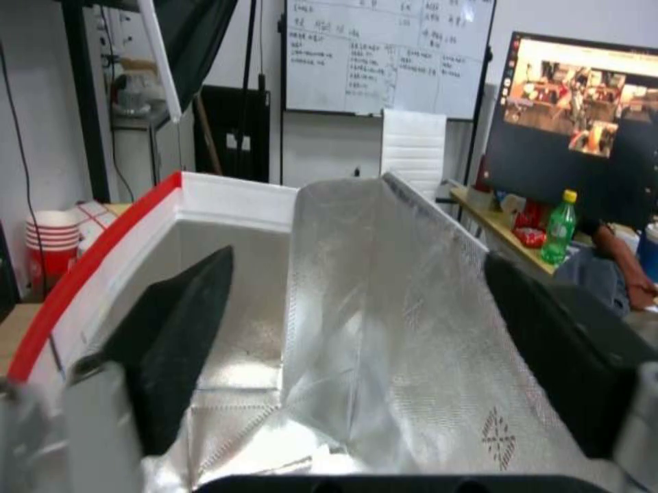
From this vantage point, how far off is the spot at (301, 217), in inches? ~12.5 inches
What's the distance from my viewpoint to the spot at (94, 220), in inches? ~41.5 inches
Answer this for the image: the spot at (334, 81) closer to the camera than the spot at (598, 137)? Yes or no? no
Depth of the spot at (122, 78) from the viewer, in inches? ~61.0 inches
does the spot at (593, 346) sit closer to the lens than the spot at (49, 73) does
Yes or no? yes
